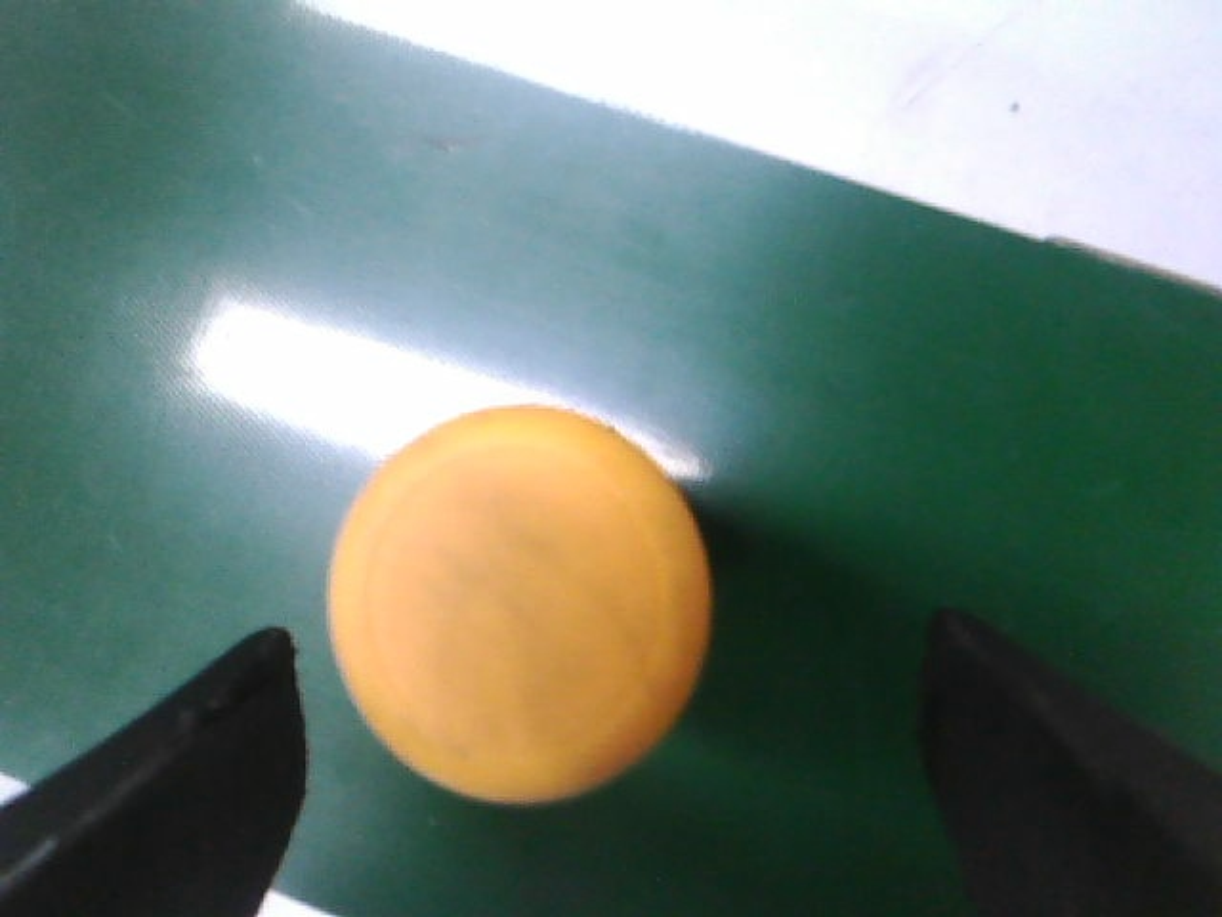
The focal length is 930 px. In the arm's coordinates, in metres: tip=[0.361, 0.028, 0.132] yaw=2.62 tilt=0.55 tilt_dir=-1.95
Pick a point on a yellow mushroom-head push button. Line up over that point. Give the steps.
Yellow mushroom-head push button: pixel (518, 602)
Where the gripper would land: (623, 693)
Offset right in the picture ≈ -0.010 m
Offset up in the picture ≈ 0.012 m
Picture right, in the arm's axes = (cos(yaw), sin(yaw)) = (cos(2.62), sin(2.62)) = (-0.867, 0.498)
Picture up, in the arm's axes = (-sin(yaw), cos(yaw)) = (-0.498, -0.867)
Move = offset right × picture right + offset up × picture up = -0.010 × (-0.867, 0.498) + 0.012 × (-0.498, -0.867) = (0.003, -0.015) m
New position = tip + move = (0.361, 0.028) + (0.003, -0.015) = (0.364, 0.013) m
Distance to move = √(0.003² + (-0.015)²) = 0.015 m
Lined up before the move (within 0.02 m)? 0.015 < 0.02, so yes
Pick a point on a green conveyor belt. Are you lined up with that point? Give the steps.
Green conveyor belt: pixel (900, 440)
Where the gripper would land: (623, 693)
Offset right in the picture ≈ 0.045 m
Offset up in the picture ≈ 0.038 m
Picture right, in the arm's axes = (cos(yaw), sin(yaw)) = (cos(2.62), sin(2.62)) = (-0.867, 0.498)
Picture up, in the arm's axes = (-sin(yaw), cos(yaw)) = (-0.498, -0.867)
Move = offset right × picture right + offset up × picture up = 0.045 × (-0.867, 0.498) + 0.038 × (-0.498, -0.867) = (-0.058, -0.011) m
New position = tip + move = (0.361, 0.028) + (-0.058, -0.011) = (0.303, 0.017) m
Distance to move = √((-0.058)² + (-0.011)²) = 0.059 m
Lined up (within 0.02 m)? 0.059 ≥ 0.02, so no
